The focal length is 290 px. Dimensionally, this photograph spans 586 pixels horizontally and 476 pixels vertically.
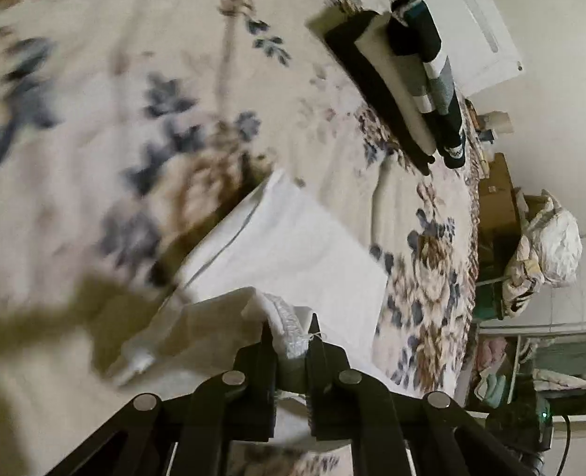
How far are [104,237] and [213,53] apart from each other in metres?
0.20

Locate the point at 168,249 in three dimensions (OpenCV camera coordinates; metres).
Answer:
(-0.089, 0.008, 0.193)

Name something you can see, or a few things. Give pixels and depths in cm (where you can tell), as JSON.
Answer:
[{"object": "small white garment", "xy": [285, 251], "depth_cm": 24.1}, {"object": "white cabinet", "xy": [566, 326]}, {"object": "flowered blanket", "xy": [98, 68], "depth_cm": 15.5}]

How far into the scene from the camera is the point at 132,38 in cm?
17.4

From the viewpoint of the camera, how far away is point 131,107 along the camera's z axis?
177mm

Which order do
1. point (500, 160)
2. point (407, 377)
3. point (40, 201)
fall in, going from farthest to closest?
point (500, 160) → point (407, 377) → point (40, 201)

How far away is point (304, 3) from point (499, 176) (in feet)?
6.05

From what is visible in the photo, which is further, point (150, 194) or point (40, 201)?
point (150, 194)

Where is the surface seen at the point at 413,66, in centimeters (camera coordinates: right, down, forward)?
(18.1, -25.8, 34.7)

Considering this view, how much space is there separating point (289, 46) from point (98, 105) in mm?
257

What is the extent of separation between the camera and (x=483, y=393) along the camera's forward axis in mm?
1783

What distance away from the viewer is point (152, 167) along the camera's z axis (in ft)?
0.62

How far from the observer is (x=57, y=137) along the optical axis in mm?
136

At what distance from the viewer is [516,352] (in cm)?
176.2

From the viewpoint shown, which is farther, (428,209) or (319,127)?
(428,209)

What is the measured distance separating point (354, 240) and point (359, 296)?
0.201 feet

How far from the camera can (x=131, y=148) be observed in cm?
17.7

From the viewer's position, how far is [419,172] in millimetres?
502
